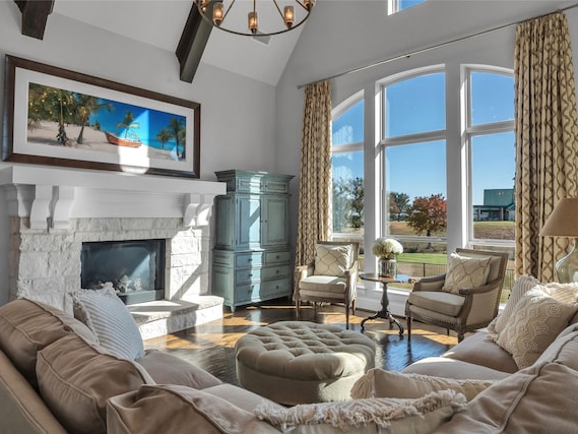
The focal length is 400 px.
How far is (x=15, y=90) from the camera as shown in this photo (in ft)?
13.0

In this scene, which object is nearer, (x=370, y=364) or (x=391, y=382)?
(x=391, y=382)

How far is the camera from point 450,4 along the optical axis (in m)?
4.86

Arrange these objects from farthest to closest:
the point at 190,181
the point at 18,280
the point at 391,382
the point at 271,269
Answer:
1. the point at 271,269
2. the point at 190,181
3. the point at 18,280
4. the point at 391,382

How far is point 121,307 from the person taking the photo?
7.33 ft

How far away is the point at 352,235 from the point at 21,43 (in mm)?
4639

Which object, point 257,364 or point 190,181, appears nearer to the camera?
point 257,364

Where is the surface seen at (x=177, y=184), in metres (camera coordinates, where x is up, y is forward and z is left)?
(0.40, 4.87, 1.37)

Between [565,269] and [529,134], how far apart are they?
66.5 inches

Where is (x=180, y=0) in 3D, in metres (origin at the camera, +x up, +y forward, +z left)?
(2.73, 5.03, 1.37)

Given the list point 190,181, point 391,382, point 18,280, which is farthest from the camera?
point 190,181

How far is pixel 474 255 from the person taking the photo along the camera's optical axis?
13.8ft

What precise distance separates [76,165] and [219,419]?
4399mm

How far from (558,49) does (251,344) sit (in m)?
4.08

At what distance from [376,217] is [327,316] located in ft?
5.01

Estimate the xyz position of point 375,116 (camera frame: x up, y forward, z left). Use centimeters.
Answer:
(140, 564, -120)

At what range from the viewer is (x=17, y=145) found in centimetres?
400

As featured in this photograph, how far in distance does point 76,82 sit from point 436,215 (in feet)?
15.0

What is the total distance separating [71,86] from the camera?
4.35 meters

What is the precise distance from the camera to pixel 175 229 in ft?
16.8

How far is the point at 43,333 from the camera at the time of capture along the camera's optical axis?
1.31 m

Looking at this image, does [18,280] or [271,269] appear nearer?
[18,280]

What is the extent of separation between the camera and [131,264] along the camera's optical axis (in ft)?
15.8
